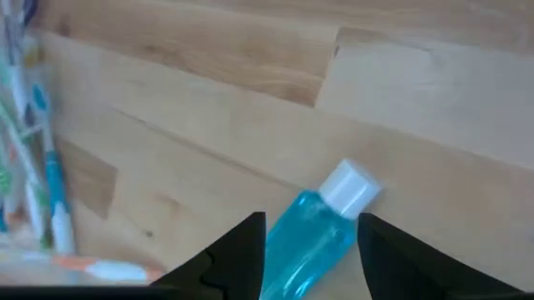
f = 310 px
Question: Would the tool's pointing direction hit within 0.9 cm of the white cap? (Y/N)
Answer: N

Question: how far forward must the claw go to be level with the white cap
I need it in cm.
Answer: approx. 3.3 cm

